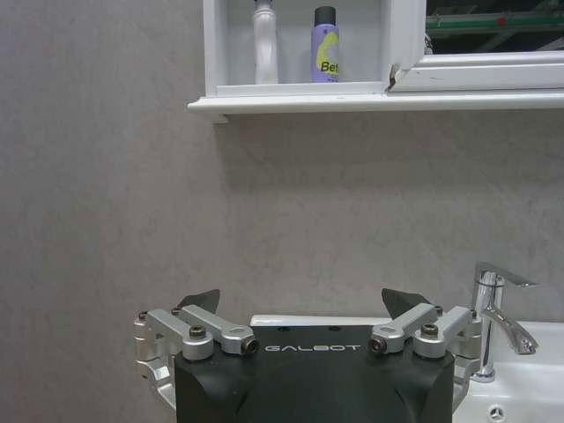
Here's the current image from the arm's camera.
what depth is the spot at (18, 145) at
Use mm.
Approximately 670 mm.
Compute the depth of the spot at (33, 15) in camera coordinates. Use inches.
Roughly 25.0 in.
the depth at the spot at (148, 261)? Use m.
Depth: 0.678 m.
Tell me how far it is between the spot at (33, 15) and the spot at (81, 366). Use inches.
Approximately 27.4 in.
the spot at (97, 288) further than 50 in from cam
No
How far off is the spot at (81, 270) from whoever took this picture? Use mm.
It's about 693 mm away.
